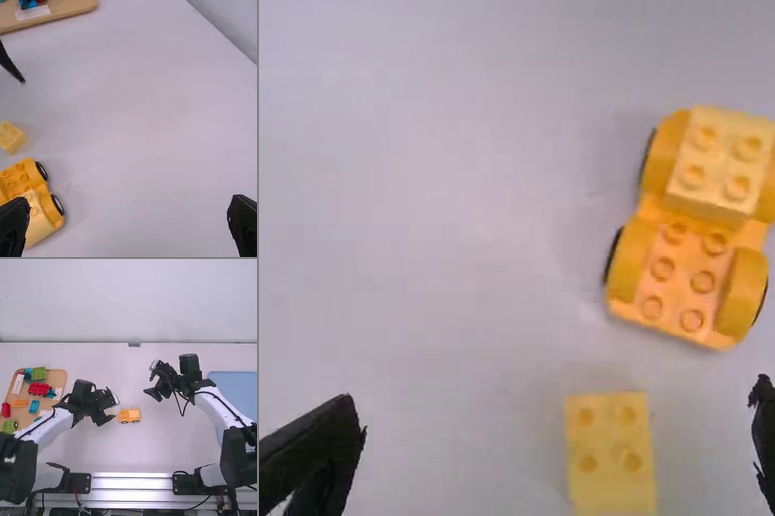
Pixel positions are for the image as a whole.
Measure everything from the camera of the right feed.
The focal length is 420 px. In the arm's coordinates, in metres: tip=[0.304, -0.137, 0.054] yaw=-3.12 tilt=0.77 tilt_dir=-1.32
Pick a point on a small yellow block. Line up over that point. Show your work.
Small yellow block: at (611, 457)
Spot straight below the gripper: (595, 403)
Error right in the image ≈ 0.005 m
Error up in the image ≈ -0.018 m
Image right, in the arm's axes = (cos(yaw), sin(yaw)) = (cos(-3.12), sin(-3.12)) = (-1.000, -0.022)
Image up, in the arm's axes = (-sin(yaw), cos(yaw)) = (0.022, -1.000)
Move = error right × image right + error up × image up = 0.005 × (-1.000, -0.022) + (-0.018) × (0.022, -1.000) = (-0.005, 0.018) m
New position = tip + move = (0.304, -0.137) + (-0.005, 0.018) = (0.299, -0.119) m
Distance to move = √((-0.005)² + 0.018²) = 0.019 m
Lined up already (within 0.02 m)? 0.019 < 0.02, so yes
